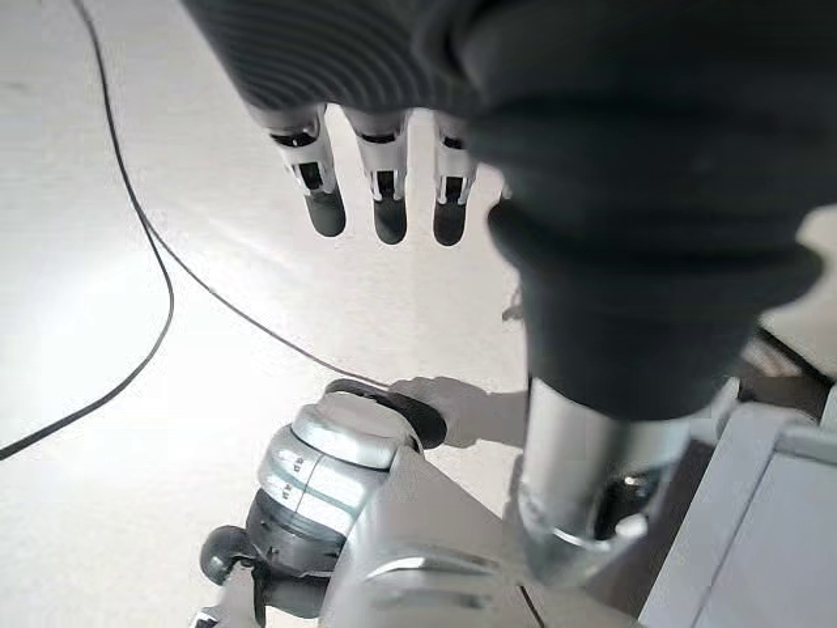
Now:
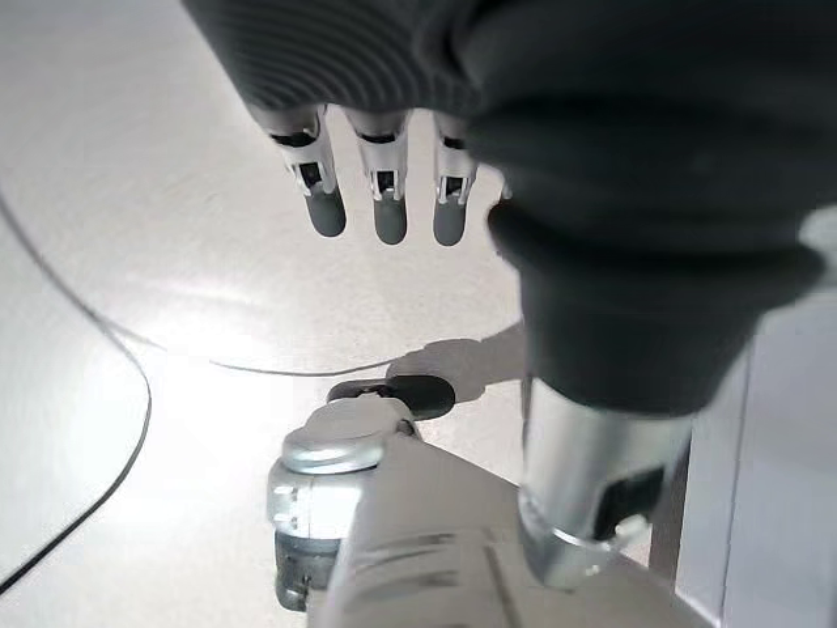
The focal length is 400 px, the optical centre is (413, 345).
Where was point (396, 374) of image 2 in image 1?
[398, 392]
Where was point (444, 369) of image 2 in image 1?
[444, 406]
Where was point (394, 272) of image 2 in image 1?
[434, 297]
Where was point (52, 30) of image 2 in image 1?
out of view
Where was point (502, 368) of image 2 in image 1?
[501, 426]
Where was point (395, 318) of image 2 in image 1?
[419, 339]
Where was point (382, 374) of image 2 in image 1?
[385, 387]
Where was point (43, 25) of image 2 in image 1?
out of view
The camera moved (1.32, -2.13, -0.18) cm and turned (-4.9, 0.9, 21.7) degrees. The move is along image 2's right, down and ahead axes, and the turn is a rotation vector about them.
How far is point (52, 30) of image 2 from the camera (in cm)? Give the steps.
Same point in image 1: out of view, so can't triangulate
Depth by eye: about 58.7 cm
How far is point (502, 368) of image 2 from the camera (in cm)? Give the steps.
Same point in image 1: (501, 426)
Lens distortion: small
Corrected for the turn = (501, 426) rotated by (4.9, -0.9, -21.7) degrees = (511, 355)
Parallax in y = 355 - 368 = -13 px
Pixels from centre = 355 - 345 = 10 px
Depth = (focal length * move down - pixels from centre * move ahead) / parallax = (400 * (-2.13) - 10 * (-0.18)) / (-13) = (-852 - (-1.8)) / (-13) = -850.2 / (-13) = 65.4 cm
